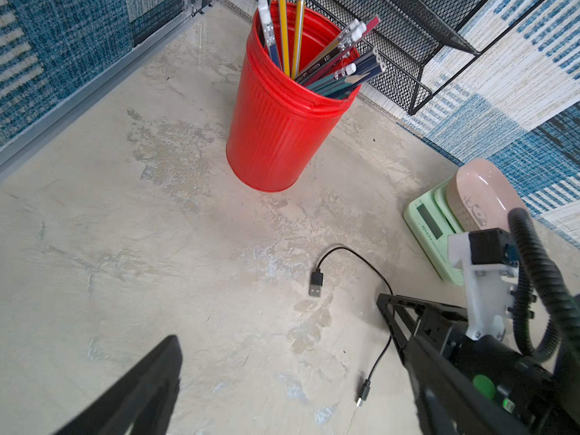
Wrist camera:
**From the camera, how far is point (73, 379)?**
Approximately 7.6in.

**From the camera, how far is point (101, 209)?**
Approximately 9.5in.

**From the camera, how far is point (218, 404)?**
Approximately 8.6in.

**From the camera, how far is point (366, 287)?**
Approximately 12.2in.

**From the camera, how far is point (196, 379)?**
Approximately 8.6in.

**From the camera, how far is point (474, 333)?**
Approximately 7.8in.

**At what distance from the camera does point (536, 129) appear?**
Approximately 16.8in.

